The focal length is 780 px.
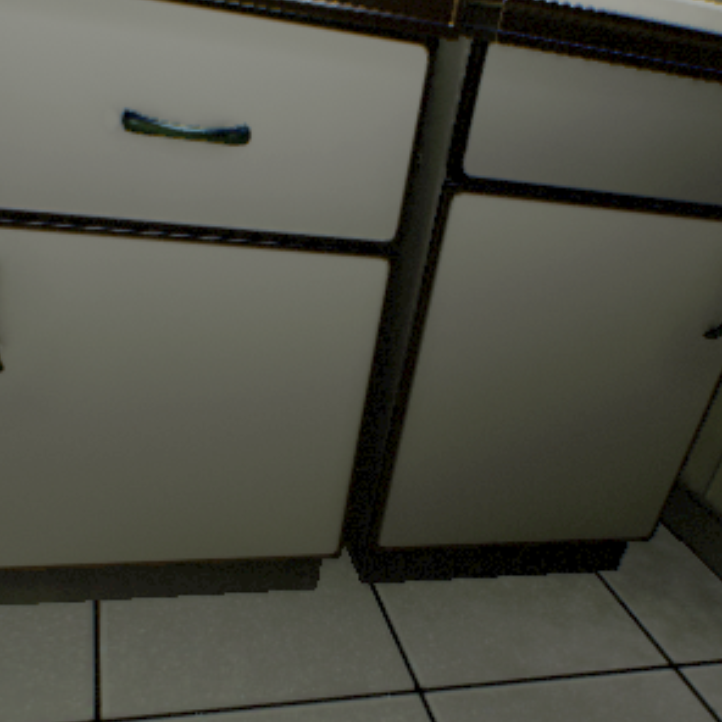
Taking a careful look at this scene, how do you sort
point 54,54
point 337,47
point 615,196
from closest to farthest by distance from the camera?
point 54,54, point 337,47, point 615,196

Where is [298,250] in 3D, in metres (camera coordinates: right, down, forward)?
(-0.08, -0.14, 1.09)

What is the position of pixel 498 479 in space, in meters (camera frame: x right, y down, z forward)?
(0.24, 0.22, 1.37)

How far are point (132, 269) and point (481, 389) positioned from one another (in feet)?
1.86

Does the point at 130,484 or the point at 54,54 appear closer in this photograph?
the point at 54,54

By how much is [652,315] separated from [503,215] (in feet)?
1.10

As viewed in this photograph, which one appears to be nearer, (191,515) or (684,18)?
(684,18)

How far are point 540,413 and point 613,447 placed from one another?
0.60 ft

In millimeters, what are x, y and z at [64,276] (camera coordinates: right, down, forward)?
(-377, -99, 1019)

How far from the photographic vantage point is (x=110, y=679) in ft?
3.67

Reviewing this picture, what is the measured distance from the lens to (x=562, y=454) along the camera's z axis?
4.54 ft

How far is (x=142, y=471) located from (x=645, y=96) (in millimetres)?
878

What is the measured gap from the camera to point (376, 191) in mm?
1089

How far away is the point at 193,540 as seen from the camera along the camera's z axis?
1.23 meters

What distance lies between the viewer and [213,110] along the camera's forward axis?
99cm

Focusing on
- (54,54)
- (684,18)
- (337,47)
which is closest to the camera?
(54,54)

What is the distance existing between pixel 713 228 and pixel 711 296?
0.12 meters

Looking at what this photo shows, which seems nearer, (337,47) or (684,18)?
(337,47)

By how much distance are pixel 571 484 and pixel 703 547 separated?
50 cm

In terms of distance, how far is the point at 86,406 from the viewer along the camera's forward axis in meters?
1.09

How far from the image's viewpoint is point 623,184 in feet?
3.90

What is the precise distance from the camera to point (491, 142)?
111cm

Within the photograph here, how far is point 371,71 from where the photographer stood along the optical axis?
3.38ft
